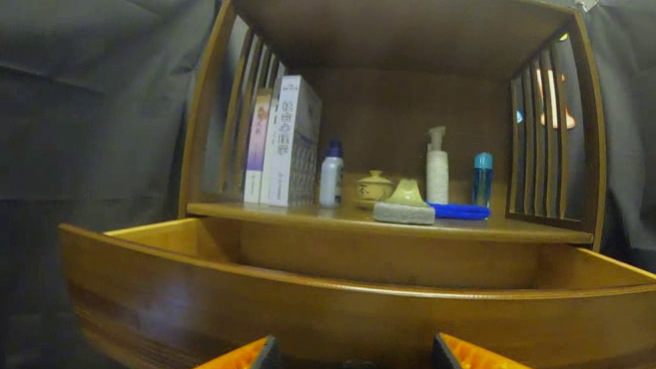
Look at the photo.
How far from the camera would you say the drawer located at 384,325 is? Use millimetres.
around 140 millimetres
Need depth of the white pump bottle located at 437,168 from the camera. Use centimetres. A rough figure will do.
around 62 centimetres
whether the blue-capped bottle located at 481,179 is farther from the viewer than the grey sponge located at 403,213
yes
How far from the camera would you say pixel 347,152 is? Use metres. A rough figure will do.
around 0.74 metres
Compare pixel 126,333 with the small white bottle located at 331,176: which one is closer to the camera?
pixel 126,333
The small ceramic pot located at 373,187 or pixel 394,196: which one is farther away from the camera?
the small ceramic pot located at 373,187
